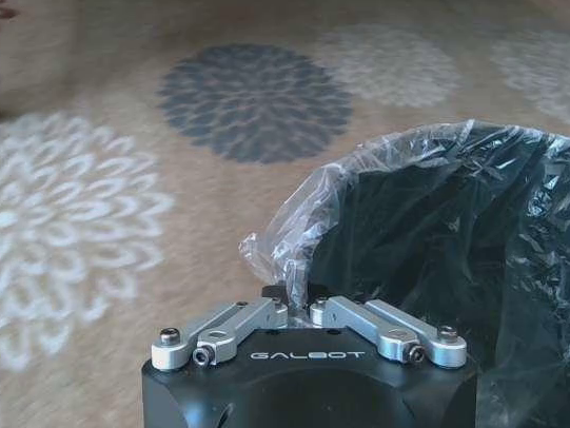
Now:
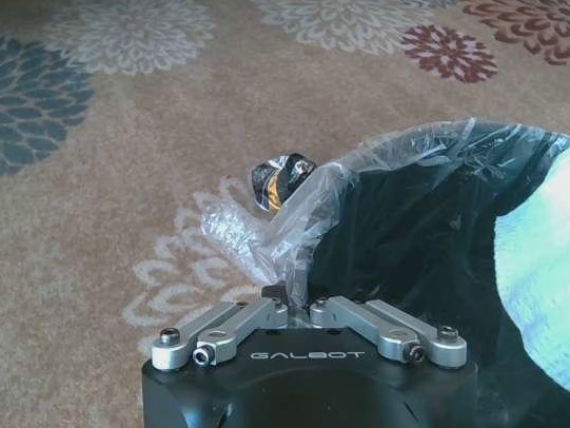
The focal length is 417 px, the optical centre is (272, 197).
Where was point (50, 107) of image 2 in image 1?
[317, 114]
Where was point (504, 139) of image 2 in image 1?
moved
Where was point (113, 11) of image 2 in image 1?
[368, 43]
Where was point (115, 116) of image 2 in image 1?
[372, 136]
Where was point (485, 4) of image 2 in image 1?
out of view
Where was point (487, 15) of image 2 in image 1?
out of view
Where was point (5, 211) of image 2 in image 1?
[283, 192]
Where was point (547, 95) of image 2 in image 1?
out of view
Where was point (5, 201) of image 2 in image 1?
[283, 184]
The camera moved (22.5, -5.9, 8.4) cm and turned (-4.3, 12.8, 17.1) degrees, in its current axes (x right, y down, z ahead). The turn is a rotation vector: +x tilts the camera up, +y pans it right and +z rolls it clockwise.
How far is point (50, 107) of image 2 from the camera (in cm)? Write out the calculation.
In image 1: (317, 114)
Lens distortion: small
With the camera's turn undone = (317, 114) rotated by (4.3, -12.8, -17.1) degrees = (193, 85)
Shift in x = 193 - 50 = 143 px
Pixels from centre = 193 - 272 = -79 px
Depth = (focal length * move right - pixels from centre * move ahead) / shift = (417 * 22.5 - (-79) * 8.4) / 143 = (9382.5 - (-663.6)) / 143 = 10046.1 / 143 = 70.3 cm
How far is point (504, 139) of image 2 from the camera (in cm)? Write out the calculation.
In image 1: it moved, so can't triangulate
Depth by eye ≈ 22.4 cm
